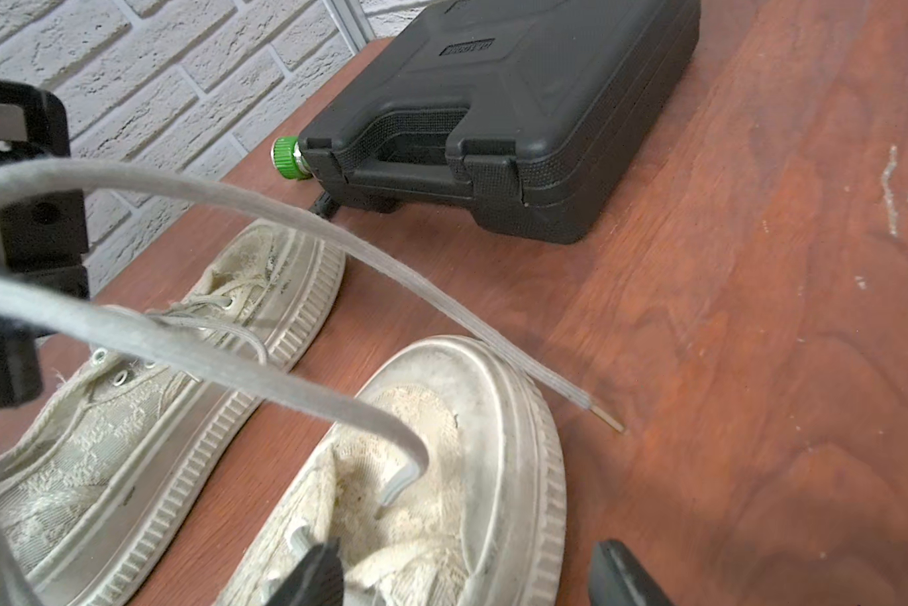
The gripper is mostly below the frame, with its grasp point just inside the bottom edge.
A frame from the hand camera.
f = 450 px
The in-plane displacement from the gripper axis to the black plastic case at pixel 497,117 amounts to 12 mm right and 71 mm up.
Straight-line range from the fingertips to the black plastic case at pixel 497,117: 192 mm.
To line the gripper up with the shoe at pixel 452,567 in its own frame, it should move 5 mm left and 26 mm down.
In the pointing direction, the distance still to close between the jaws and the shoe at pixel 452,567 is 19 mm.
